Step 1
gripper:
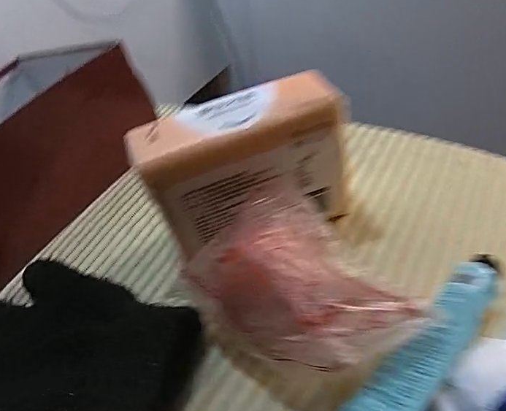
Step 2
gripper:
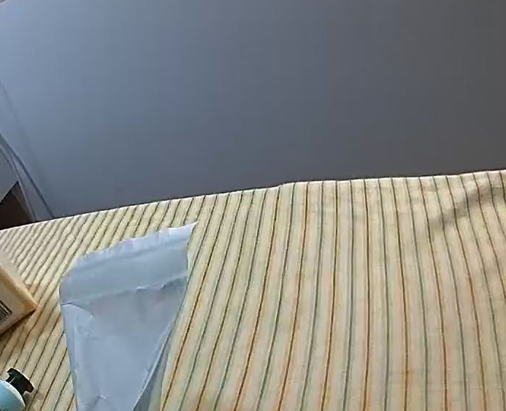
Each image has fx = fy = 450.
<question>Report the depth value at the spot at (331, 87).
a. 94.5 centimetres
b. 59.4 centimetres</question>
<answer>b.</answer>
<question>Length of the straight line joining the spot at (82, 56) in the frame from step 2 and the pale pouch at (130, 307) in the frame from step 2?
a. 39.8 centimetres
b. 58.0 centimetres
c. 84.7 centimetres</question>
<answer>b.</answer>
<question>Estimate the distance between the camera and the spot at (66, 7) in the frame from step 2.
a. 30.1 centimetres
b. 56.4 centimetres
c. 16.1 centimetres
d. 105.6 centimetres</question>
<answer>b.</answer>
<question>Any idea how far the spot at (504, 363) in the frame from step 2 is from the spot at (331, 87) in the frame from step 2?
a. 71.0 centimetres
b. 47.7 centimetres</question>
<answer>b.</answer>
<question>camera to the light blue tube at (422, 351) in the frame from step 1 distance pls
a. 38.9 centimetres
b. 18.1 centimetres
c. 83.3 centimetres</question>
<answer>b.</answer>
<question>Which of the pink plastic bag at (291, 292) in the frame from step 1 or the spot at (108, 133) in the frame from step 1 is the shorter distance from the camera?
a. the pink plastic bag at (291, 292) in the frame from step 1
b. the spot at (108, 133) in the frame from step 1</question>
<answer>a.</answer>
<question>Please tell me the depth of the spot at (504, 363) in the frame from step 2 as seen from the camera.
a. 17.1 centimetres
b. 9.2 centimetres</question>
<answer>a.</answer>
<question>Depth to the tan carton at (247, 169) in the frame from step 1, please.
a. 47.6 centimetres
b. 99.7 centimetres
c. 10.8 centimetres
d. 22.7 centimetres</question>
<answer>d.</answer>
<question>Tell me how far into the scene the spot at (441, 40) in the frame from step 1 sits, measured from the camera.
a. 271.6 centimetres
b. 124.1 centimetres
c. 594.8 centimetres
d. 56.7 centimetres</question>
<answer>d.</answer>
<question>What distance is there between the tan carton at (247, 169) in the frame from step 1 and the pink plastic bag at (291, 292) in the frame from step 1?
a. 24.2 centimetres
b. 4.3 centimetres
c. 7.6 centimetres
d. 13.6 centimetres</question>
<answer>c.</answer>
